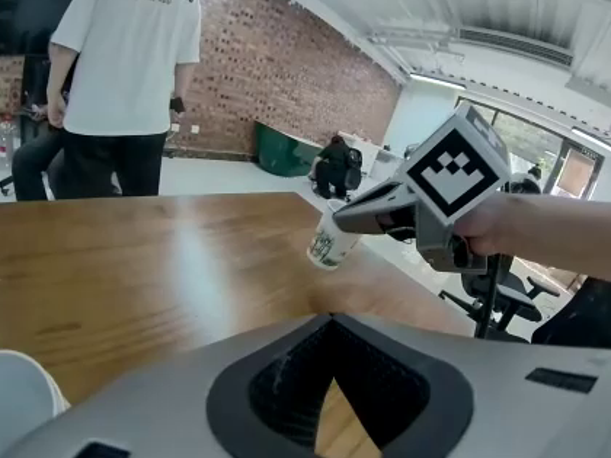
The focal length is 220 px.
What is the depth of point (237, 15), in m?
2.10
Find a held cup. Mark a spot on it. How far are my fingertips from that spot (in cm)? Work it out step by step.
Where the fingertips would meet: at (347, 298), depth ≈ 11.0 cm
Held cup: at (330, 243), depth ≈ 29.7 cm
Ahead = object depth − fingertip depth = 29.7 − 11.0 = 18.7 cm
Right of the fingertips ≈ -1.0 cm
Down from the fingertips ≈ 1.0 cm
Distance = √(ahead² + right² + down²) = √(18.7² + (-1.0)² + 1.0²) = 18.8 cm
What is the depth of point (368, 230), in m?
0.23
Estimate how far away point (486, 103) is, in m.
4.24
